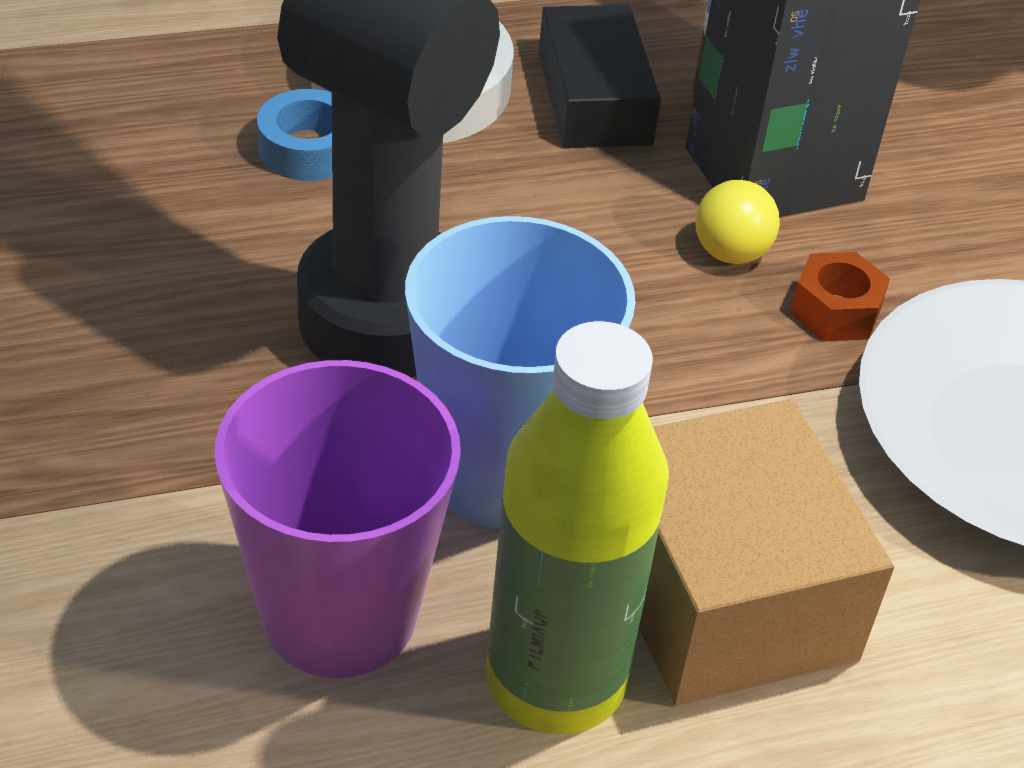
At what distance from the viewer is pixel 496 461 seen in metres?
0.656

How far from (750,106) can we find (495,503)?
246mm

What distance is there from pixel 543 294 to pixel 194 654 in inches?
7.78

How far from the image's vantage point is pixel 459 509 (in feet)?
2.275

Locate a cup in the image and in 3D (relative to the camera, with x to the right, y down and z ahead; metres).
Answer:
(504, 320), at (-0.003, -0.026, 0.699)

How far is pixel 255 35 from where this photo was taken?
36.41 inches

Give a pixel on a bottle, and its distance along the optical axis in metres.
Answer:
[577,536], 0.546 metres

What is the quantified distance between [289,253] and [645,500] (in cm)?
31.1

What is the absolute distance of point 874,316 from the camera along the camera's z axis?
0.777m

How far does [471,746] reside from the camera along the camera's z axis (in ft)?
2.041

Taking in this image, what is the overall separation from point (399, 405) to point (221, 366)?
0.503 ft

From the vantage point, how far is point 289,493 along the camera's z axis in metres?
0.646

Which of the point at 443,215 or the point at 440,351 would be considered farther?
the point at 443,215

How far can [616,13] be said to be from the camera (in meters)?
0.908

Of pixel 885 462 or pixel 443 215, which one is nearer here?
pixel 885 462

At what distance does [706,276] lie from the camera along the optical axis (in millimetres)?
811

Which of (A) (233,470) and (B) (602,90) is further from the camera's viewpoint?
(B) (602,90)

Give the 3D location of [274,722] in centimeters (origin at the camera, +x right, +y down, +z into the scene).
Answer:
(-8.7, 12.4, 62.4)

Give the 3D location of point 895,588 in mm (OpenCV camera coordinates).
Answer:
(155, 83, 687)
